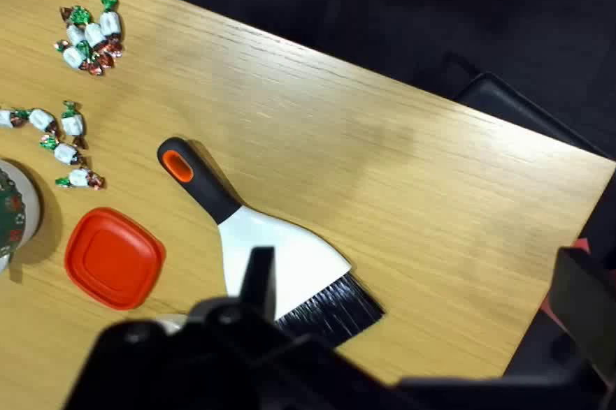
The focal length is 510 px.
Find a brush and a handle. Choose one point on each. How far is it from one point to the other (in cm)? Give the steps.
Brush: pixel (326, 307), depth ≈ 56.5 cm
Handle: pixel (180, 159), depth ≈ 53.4 cm
Difference across the image ≈ 22.1 cm
Depth difference = 56.5 − 53.4 = 3.1 cm
Total distance = √(difference across the image² + depth difference²) = √(22.1² + 3.1²) = 22.3 cm
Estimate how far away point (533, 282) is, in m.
0.522
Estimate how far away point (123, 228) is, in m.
0.595
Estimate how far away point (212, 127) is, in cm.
54.8
